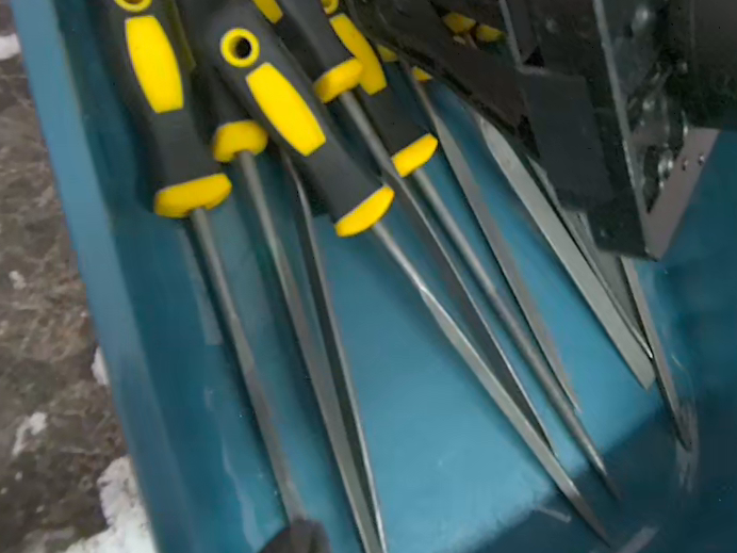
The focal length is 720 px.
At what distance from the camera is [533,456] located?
8.46 inches

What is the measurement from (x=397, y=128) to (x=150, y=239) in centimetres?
6.6

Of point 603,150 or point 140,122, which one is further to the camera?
point 140,122

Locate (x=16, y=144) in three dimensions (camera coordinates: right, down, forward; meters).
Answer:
(-0.079, -0.031, 0.196)

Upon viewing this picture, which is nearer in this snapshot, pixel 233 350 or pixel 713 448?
pixel 233 350

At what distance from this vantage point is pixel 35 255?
0.195 m

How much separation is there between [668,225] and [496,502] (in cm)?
10.2

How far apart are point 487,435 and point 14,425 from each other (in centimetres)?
11.0

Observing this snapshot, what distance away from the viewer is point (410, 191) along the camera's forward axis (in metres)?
0.216

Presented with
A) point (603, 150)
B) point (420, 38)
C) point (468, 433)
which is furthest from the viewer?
point (468, 433)

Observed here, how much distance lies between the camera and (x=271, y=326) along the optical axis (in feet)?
0.660

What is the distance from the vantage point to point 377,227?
211mm

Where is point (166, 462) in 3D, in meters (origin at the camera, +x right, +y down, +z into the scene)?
(-0.030, 0.027, 0.135)

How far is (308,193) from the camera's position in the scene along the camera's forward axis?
207 mm

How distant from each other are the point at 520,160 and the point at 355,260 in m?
0.060

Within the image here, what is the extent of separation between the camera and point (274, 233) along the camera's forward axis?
202 mm

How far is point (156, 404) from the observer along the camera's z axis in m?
0.137

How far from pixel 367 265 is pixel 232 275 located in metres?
0.035

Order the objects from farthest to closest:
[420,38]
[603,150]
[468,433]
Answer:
[468,433] > [420,38] > [603,150]

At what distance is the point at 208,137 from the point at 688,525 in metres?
0.170

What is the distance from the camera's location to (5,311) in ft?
0.629

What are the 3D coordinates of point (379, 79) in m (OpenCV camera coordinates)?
(0.004, -0.053, 0.207)

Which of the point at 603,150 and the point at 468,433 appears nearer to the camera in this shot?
the point at 603,150
